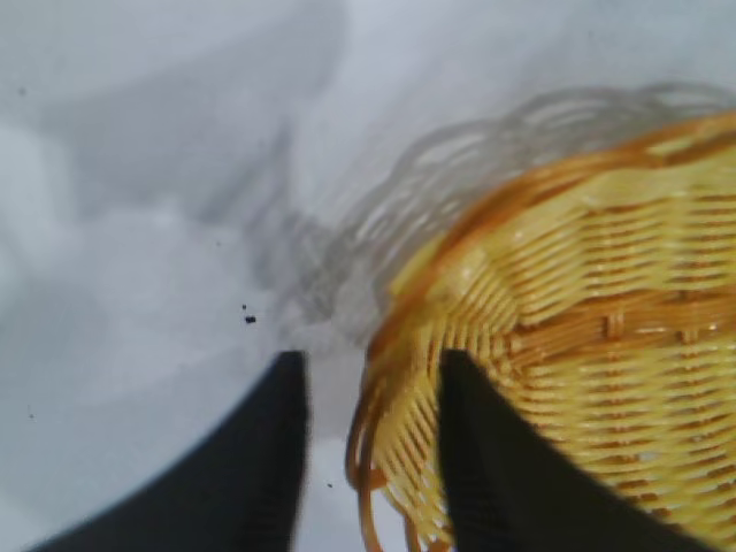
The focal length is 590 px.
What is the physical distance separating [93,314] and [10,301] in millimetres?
18

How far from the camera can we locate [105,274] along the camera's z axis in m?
0.143

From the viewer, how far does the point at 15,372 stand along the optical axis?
5.81 inches

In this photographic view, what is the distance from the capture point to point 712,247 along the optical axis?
0.140 metres

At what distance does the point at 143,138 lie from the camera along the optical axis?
0.134m

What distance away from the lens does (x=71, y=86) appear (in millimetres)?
128

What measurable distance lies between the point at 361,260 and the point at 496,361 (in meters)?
0.042

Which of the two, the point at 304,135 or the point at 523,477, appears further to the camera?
the point at 304,135

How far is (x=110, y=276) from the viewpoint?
0.143m

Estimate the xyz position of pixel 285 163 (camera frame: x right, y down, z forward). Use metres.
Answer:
(-0.021, -0.023, 0.141)

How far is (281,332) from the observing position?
15.6cm

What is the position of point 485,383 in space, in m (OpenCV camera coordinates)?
(0.019, 0.022, 0.105)

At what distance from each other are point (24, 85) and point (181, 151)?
0.033 metres

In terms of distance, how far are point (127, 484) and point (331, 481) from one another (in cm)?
5.6

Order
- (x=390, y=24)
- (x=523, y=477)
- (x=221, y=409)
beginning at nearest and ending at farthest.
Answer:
(x=523, y=477) → (x=390, y=24) → (x=221, y=409)

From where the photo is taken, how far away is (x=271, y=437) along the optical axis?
87 millimetres

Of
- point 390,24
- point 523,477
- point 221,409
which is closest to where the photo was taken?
point 523,477

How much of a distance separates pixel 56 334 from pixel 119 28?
0.242 feet

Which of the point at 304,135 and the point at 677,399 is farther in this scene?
the point at 677,399

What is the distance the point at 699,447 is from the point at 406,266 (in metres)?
0.099

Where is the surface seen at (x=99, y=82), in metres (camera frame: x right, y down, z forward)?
(-0.059, -0.038, 0.129)

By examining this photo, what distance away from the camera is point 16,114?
0.128m

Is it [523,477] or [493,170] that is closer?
[523,477]
